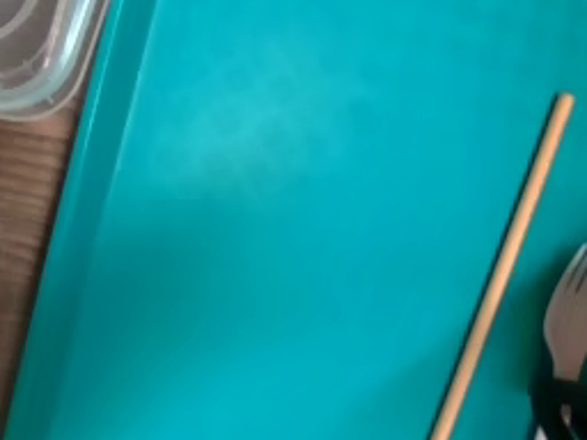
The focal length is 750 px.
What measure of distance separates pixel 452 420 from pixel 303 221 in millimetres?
114

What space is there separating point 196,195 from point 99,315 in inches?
2.29

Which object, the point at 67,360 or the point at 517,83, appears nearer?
the point at 67,360

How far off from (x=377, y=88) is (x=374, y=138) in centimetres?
2.1

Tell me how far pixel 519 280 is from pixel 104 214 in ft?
0.602

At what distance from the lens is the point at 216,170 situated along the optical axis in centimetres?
29.5

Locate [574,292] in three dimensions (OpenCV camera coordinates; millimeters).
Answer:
(129, 33, 341)

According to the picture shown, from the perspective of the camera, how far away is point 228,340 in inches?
11.94

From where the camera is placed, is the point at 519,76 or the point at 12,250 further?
the point at 519,76

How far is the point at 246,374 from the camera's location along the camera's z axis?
0.307m

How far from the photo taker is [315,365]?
0.314m

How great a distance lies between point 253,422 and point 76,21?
0.188 m

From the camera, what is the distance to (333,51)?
0.303m

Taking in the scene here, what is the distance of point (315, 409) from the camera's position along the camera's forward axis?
0.317 meters

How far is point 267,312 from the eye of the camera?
0.307 m

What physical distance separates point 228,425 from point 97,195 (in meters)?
0.106

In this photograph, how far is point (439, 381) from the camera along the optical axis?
0.331 m

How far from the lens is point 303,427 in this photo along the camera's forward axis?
1.036 ft

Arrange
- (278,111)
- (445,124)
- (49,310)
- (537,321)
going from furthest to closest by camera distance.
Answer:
(537,321)
(445,124)
(278,111)
(49,310)

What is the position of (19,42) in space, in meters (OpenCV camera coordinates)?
(-0.099, -0.064, 0.267)

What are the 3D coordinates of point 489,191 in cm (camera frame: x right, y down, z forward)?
(8.7, -1.3, 32.8)

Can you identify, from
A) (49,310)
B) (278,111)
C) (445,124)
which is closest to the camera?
(49,310)
